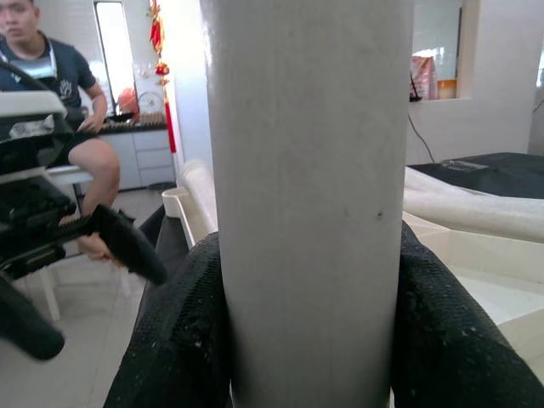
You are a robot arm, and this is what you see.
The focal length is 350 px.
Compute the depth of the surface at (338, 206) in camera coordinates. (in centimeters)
5.6cm
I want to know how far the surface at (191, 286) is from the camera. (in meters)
0.065m
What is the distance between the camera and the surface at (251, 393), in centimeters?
6.9cm
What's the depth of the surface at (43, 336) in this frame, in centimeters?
16.8cm
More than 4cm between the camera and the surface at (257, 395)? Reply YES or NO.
YES
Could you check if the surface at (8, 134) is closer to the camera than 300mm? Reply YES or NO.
YES
